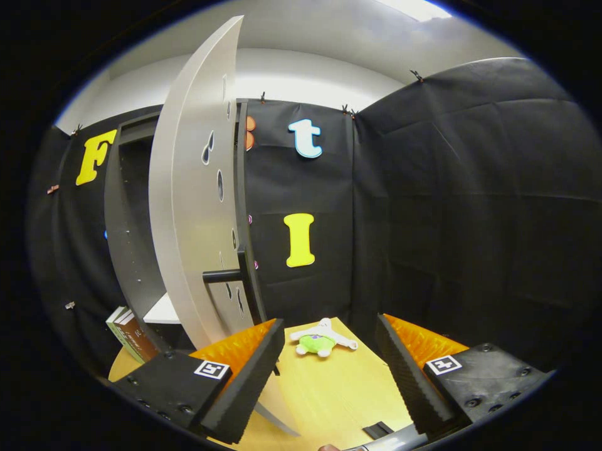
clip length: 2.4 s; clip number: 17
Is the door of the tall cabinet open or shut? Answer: The cabinet door is open.
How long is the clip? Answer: The clip is 2.4 s long.
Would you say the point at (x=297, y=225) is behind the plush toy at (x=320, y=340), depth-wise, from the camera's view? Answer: yep
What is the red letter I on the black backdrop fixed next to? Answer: The letter I is yellow rather than red, and it is on the black cloth below the light blue letter t.
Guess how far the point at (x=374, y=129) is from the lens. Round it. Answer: 104 cm
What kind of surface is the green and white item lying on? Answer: It is lying on a light-coloured wooden tabletop.
